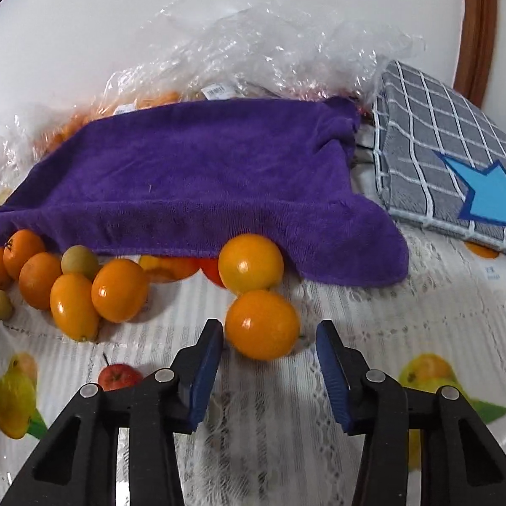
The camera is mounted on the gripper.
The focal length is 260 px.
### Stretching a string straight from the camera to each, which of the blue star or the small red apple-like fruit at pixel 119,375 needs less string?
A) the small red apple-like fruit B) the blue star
A) the small red apple-like fruit

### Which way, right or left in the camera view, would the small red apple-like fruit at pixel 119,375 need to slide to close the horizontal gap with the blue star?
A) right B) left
A) right

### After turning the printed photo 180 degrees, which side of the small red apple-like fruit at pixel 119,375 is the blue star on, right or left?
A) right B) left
B) left

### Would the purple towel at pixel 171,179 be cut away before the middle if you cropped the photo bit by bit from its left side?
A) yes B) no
A) yes

